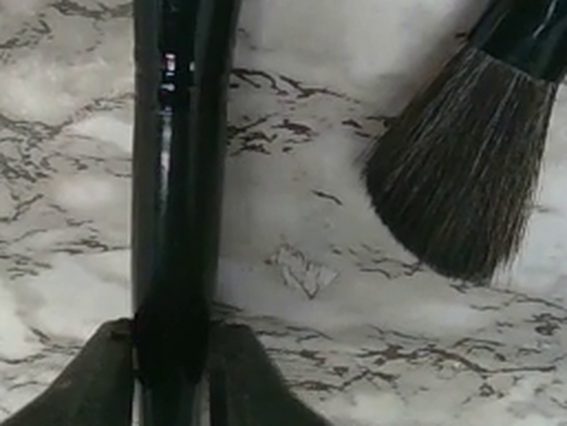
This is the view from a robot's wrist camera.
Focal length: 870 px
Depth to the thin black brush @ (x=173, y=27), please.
11.6 centimeters.
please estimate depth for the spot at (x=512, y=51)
12.1 centimeters.
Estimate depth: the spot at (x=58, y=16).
13.2 centimeters.
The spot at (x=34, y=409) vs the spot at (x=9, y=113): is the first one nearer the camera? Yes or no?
Yes.
